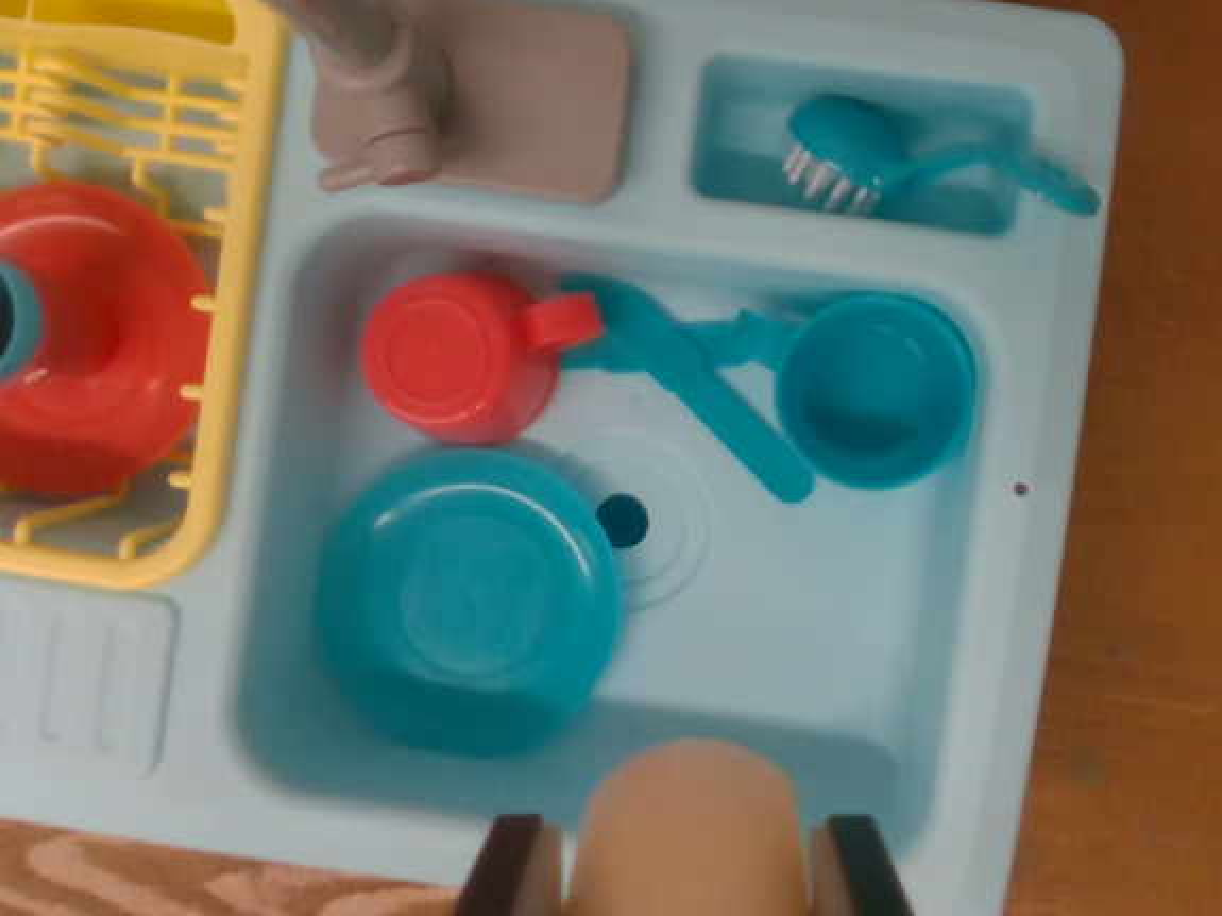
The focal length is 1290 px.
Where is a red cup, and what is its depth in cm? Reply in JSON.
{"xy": [460, 351], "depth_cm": 38.4}
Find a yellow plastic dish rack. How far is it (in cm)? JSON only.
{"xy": [139, 66], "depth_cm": 39.4}
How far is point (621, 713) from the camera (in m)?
0.429
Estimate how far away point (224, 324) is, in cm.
36.2
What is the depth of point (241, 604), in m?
0.372
